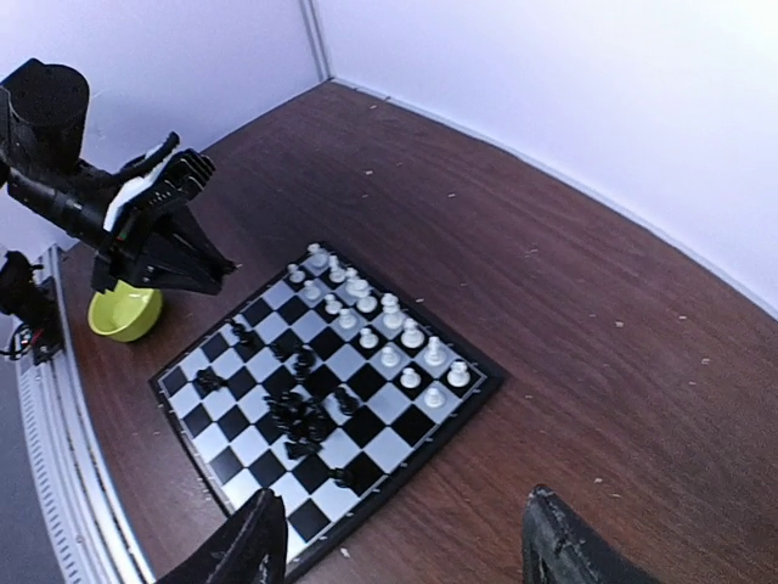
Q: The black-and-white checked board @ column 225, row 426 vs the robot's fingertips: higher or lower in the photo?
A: higher
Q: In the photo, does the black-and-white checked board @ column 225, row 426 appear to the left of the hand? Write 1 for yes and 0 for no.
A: 1
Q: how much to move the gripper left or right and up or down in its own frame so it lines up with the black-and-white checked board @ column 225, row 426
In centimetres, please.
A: left by 17.3 cm / down by 19.0 cm
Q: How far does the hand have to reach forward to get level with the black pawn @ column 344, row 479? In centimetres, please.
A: 17.3 cm
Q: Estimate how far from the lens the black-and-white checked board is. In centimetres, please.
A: 37.5 cm
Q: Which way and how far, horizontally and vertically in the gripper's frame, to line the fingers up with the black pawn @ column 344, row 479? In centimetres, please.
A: left by 4.6 cm / down by 19.6 cm
